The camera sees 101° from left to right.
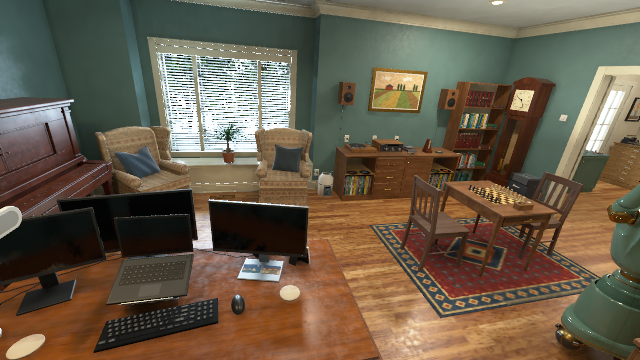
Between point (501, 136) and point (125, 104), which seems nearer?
point (125, 104)

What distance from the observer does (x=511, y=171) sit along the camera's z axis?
433.6cm

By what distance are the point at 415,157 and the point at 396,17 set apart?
2086mm

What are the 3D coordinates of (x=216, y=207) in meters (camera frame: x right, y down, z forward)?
(-0.516, 0.137, 1.317)

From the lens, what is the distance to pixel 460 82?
173.93 inches

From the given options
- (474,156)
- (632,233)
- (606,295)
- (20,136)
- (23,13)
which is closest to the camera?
(632,233)

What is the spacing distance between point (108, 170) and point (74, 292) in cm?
216.0

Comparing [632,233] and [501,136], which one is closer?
[632,233]

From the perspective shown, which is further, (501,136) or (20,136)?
(501,136)

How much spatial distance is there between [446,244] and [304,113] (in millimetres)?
2890

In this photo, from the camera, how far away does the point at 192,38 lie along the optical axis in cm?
369.7

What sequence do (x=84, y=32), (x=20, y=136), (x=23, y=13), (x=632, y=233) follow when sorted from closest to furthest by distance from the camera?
(x=632, y=233) → (x=20, y=136) → (x=23, y=13) → (x=84, y=32)

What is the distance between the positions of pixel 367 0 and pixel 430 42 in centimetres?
137.0

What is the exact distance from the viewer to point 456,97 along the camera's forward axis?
14.351 ft

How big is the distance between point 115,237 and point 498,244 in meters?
3.86

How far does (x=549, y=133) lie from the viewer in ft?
13.06

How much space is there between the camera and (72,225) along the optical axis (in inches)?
45.99

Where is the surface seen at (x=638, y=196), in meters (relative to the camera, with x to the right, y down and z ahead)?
(1.852, 0.096, 1.536)

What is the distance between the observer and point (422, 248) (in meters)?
3.13

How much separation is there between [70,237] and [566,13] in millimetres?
5344

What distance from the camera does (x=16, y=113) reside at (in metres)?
2.12

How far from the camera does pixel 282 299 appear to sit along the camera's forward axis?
132.2cm

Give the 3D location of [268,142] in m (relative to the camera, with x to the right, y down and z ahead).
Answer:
(-0.777, -0.566, 3.985)
